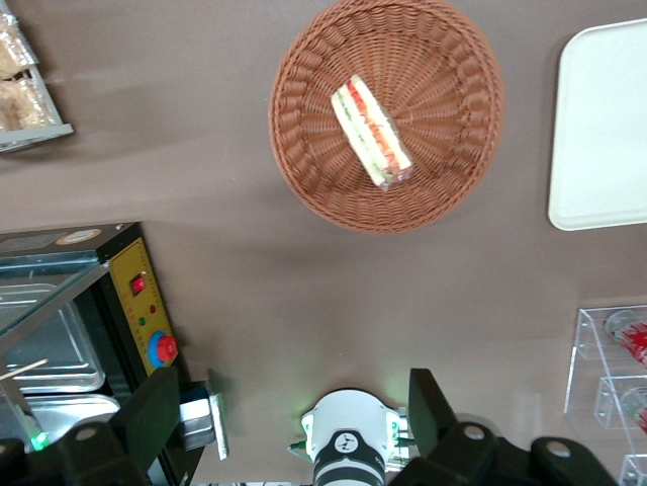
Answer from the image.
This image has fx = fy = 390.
**Question:** Is the gripper opening of 10 cm too narrow to fit around the sandwich?
**Answer:** nope

**Question:** Relative to the sandwich @ [372, 130], how far left/right, up/down and forward/back is the basket @ [304, 151], using the camera's directions?
**Answer:** left 8.5 cm, down 0.4 cm, forward 8.8 cm

